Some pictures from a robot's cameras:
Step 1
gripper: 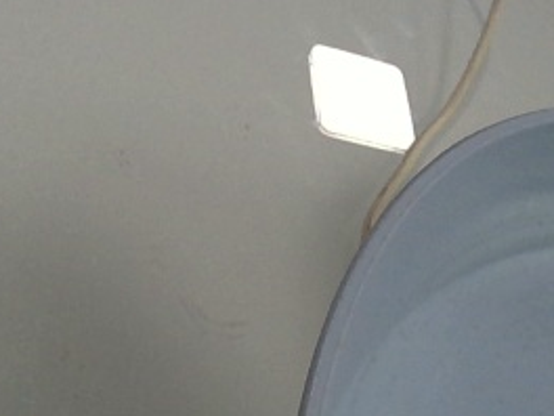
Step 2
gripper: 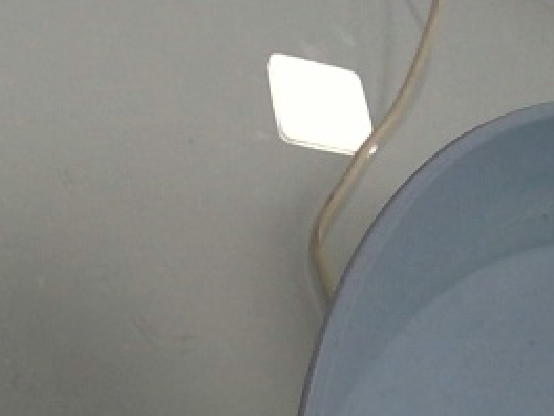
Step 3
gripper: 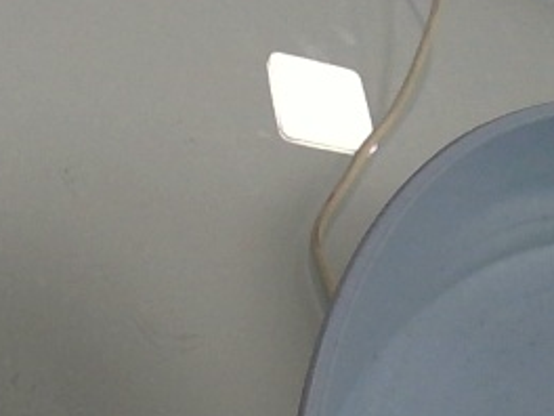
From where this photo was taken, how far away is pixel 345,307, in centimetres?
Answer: Around 10.1cm.
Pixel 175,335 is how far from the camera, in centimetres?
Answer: The depth is 41.6cm.
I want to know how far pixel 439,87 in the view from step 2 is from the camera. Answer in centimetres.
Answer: I'd estimate 65.9cm.
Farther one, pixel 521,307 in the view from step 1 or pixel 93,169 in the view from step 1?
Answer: It's pixel 93,169 in the view from step 1.
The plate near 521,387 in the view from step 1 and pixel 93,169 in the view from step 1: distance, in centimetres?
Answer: About 32.5cm, straight-line.
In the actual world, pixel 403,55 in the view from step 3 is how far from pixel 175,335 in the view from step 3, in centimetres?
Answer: I'd say 33.6cm.
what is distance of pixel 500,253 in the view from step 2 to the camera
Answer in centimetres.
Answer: Close to 15.2cm.
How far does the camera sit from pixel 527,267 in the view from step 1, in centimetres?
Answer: 16.0cm from the camera.
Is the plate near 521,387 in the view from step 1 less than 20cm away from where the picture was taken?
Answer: yes
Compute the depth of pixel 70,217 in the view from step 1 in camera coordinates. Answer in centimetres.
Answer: The depth is 41.1cm.
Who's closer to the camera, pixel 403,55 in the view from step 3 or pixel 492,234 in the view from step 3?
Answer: That's pixel 492,234 in the view from step 3.
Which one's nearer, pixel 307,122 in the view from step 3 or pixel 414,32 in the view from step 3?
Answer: Pixel 307,122 in the view from step 3 is nearer.
